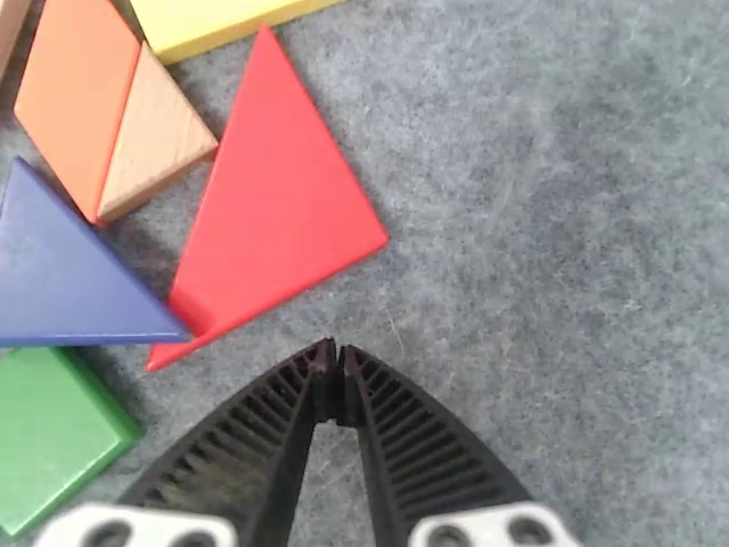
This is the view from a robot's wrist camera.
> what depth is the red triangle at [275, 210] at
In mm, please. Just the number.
136
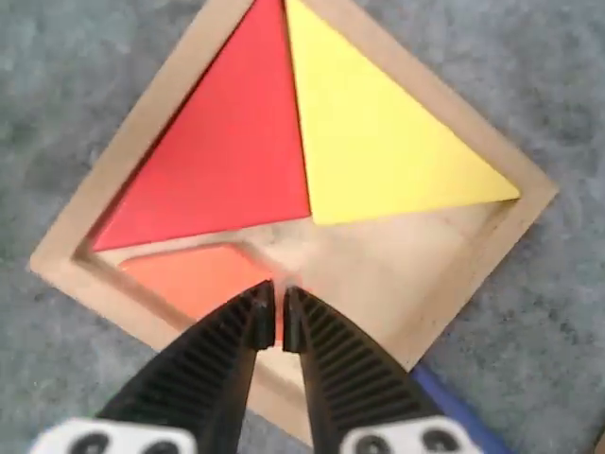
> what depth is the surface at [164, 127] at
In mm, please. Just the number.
134
